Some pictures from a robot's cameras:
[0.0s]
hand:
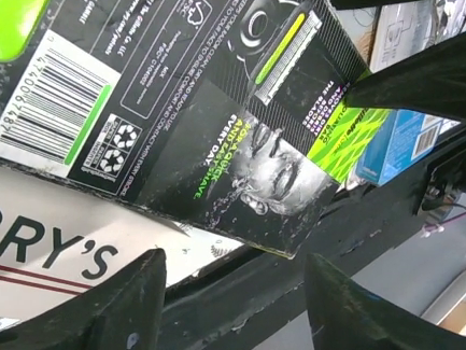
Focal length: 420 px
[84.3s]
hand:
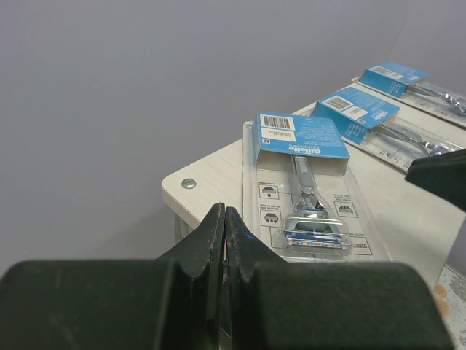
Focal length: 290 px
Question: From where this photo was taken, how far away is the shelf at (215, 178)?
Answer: about 24.5 centimetres

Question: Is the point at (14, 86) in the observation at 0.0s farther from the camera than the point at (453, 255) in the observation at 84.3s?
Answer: no

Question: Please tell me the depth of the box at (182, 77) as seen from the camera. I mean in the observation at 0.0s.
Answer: about 13.0 centimetres

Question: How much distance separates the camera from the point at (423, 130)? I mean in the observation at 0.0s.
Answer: about 33.8 centimetres

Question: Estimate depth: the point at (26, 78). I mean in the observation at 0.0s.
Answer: about 10.2 centimetres

